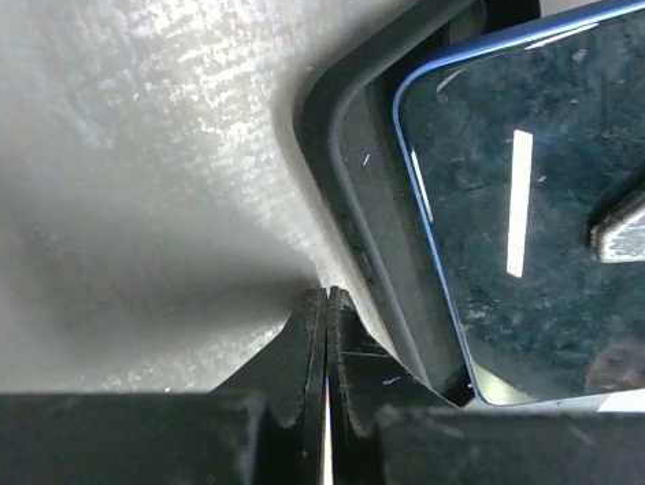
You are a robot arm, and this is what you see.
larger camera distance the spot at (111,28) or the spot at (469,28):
the spot at (469,28)
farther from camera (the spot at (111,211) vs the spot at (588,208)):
the spot at (588,208)
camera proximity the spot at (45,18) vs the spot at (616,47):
the spot at (45,18)
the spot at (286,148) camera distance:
0.126 m
